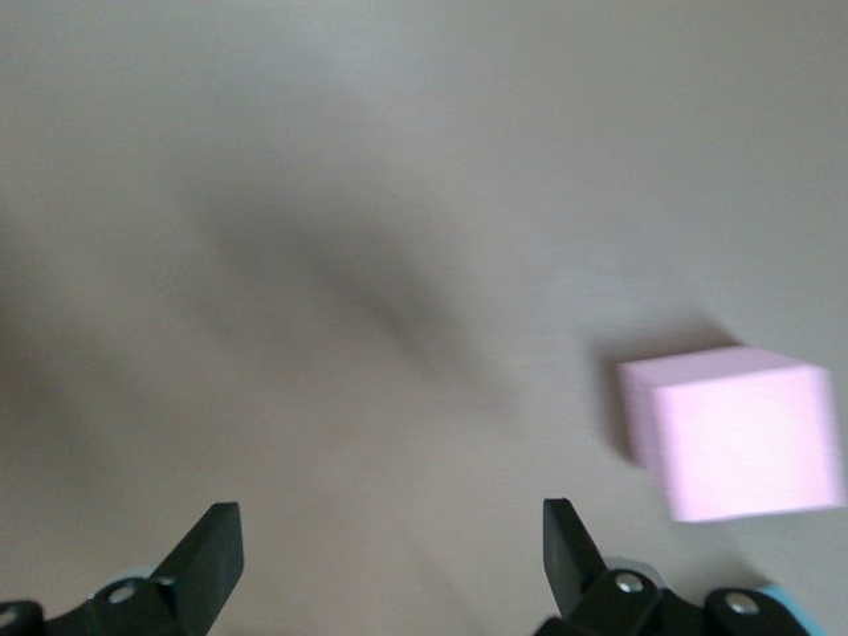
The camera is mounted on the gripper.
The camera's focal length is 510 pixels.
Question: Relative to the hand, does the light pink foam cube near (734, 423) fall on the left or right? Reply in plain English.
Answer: For alignment with the light pink foam cube near (734, 423), the direction of travel is right.

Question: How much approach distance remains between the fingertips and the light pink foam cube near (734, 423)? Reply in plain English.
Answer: For the fingertips to be even with the light pink foam cube near (734, 423), the arm must advance 4.5cm.

